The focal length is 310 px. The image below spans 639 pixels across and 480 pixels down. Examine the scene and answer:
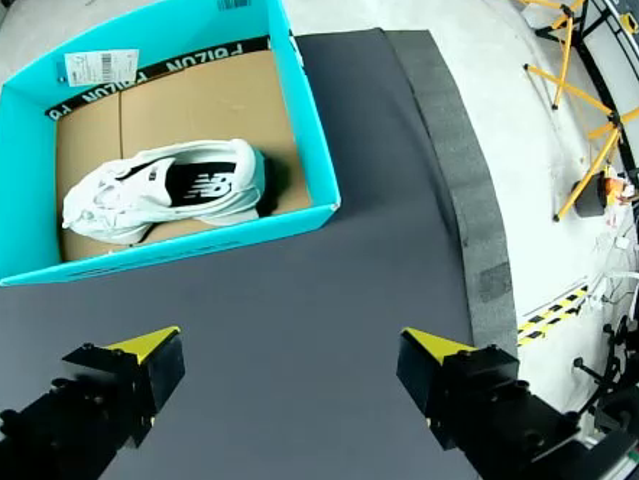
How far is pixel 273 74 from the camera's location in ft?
1.270

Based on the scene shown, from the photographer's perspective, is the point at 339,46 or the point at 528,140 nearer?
the point at 339,46

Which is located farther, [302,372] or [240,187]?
[302,372]

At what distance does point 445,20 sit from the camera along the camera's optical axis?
1326 mm

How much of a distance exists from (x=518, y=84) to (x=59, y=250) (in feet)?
6.808

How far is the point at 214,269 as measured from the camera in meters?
0.371

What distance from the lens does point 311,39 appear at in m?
0.405

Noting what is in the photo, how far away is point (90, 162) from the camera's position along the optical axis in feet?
1.160

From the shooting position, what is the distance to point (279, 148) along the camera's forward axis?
1.255ft

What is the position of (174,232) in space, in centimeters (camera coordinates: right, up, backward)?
(-18.8, 0.9, -36.2)

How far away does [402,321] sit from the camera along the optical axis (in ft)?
1.279

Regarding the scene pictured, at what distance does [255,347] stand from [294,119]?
293 mm

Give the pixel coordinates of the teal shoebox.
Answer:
(164, 250)

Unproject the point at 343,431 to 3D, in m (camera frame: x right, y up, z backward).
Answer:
(0.040, -0.274, -0.373)

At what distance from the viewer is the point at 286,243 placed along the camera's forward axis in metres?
0.381

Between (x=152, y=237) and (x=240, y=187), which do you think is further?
(x=152, y=237)

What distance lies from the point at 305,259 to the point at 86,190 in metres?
0.292

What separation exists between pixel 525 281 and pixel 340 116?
136.9cm
